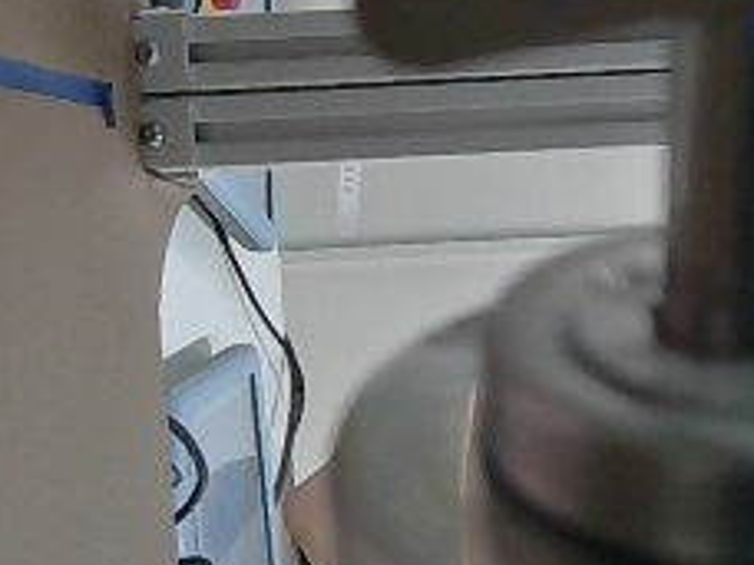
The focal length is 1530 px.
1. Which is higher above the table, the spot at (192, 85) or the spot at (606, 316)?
It's the spot at (606, 316).
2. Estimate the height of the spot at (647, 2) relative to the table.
It's 20.4 centimetres up.
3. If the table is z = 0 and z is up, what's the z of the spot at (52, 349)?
Its height is 0.0 centimetres.
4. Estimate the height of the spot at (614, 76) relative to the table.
Its height is 19.8 centimetres.
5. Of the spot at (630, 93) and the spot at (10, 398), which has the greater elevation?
It's the spot at (630, 93).
